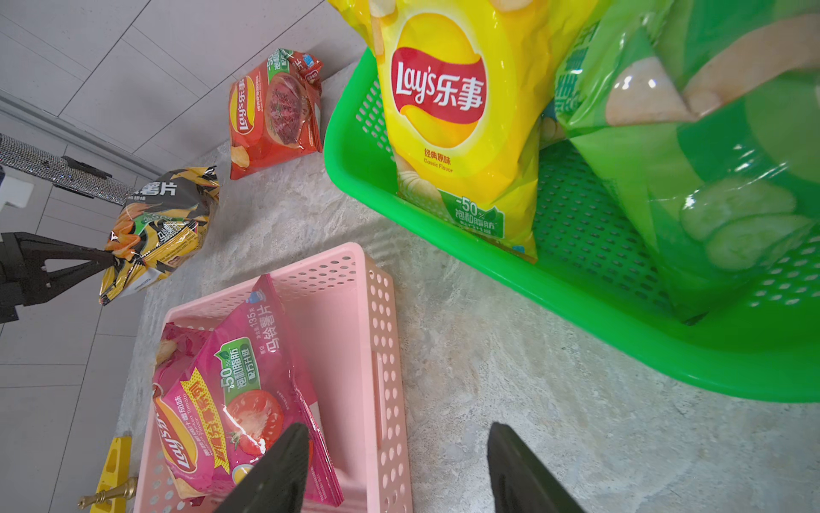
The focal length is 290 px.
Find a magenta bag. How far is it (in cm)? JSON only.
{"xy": [243, 390], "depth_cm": 27.4}
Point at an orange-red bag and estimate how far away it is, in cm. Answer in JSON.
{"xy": [274, 97], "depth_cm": 40.4}
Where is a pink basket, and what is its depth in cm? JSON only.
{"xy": [334, 289], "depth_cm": 35.4}
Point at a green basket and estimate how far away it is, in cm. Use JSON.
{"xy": [619, 291], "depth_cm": 22.5}
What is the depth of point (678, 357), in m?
0.13
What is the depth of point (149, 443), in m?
0.36
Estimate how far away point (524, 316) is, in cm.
25.8
